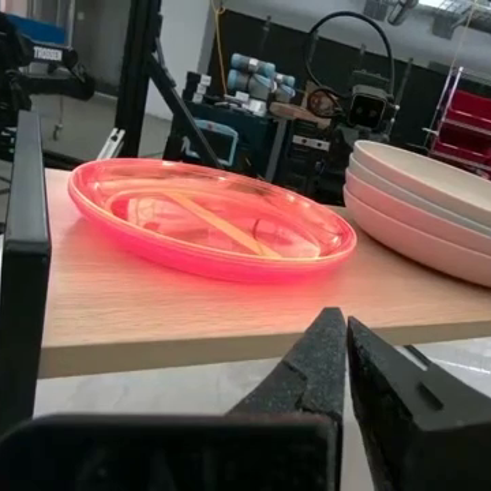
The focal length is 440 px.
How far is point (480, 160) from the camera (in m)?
3.669
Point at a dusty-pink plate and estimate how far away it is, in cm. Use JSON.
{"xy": [479, 268], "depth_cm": 26.4}
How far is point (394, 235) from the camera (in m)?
0.288
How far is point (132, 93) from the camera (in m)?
0.702
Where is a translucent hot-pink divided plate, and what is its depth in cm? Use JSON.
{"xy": [216, 224], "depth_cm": 24.9}
